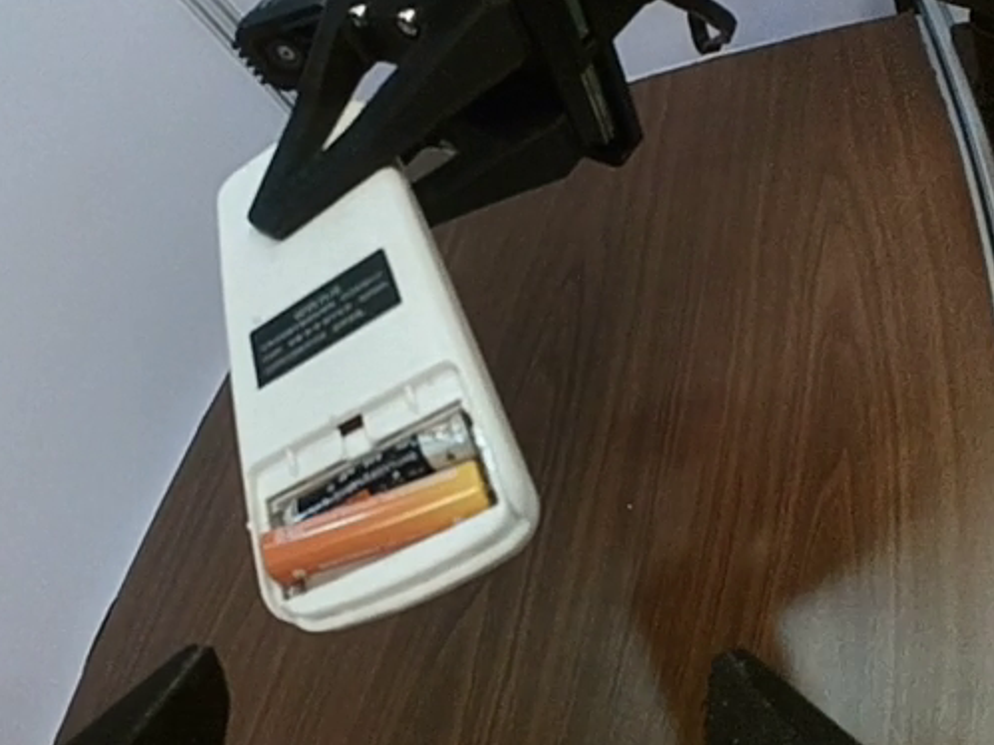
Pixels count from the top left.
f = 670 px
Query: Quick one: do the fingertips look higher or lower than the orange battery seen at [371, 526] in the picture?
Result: Lower
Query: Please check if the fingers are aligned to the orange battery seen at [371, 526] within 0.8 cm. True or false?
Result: False
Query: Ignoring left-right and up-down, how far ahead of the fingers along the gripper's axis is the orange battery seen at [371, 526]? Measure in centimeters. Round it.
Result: 2 cm
